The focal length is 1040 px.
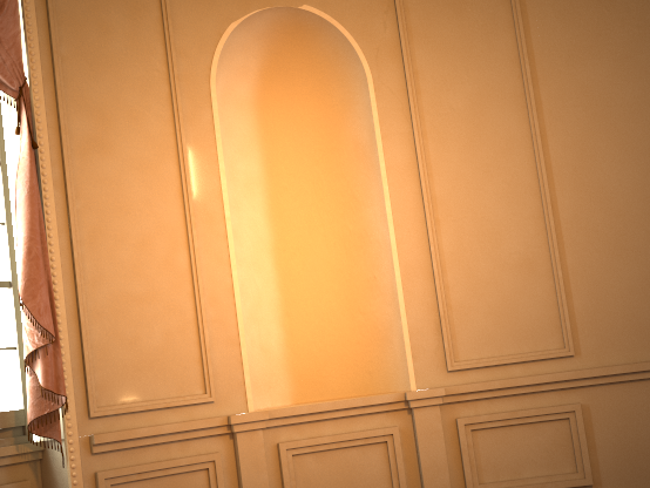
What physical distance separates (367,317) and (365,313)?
0.03 meters

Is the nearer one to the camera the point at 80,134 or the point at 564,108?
the point at 80,134

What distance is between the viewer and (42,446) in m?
5.08

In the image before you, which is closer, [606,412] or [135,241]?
[135,241]

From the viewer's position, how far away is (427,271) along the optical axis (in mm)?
5892

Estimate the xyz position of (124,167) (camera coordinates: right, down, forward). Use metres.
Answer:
(-1.05, -0.40, 5.40)

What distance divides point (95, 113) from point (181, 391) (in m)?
1.51

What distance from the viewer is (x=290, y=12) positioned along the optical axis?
604cm

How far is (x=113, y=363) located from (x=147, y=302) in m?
0.37

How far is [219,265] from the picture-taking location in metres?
5.58

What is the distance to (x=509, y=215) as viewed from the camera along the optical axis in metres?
5.95

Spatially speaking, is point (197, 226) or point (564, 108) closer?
point (197, 226)

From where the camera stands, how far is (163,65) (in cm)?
563

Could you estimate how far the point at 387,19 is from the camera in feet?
19.9

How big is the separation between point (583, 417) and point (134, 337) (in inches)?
98.3

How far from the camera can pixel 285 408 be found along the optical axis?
5.54 metres

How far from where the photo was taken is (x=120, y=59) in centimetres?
550

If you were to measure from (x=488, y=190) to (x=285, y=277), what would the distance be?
1.29 metres

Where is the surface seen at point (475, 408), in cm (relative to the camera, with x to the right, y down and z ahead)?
(84, 92, 581)

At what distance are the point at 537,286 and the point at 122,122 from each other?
246 centimetres

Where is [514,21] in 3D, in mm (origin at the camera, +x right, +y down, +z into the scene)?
(1088, -1279, 6061)
